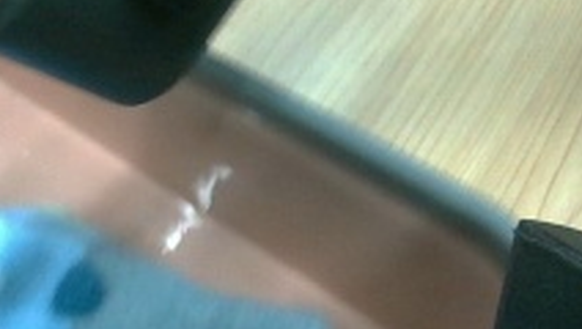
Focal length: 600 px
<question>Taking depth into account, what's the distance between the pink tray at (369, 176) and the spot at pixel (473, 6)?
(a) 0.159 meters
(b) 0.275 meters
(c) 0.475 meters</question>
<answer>(a)</answer>
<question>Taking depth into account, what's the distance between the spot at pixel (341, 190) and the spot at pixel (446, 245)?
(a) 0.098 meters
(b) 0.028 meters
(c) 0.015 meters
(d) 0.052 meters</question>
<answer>(b)</answer>
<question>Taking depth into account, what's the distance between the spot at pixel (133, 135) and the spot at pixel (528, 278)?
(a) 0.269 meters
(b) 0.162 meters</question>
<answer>(b)</answer>
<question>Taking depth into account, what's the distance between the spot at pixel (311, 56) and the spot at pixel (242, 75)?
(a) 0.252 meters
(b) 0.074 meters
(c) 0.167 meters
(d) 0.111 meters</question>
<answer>(d)</answer>
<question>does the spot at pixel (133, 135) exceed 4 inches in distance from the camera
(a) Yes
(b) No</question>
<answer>(a)</answer>
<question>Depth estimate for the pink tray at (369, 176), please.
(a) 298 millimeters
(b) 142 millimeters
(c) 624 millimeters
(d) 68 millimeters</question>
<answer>(b)</answer>
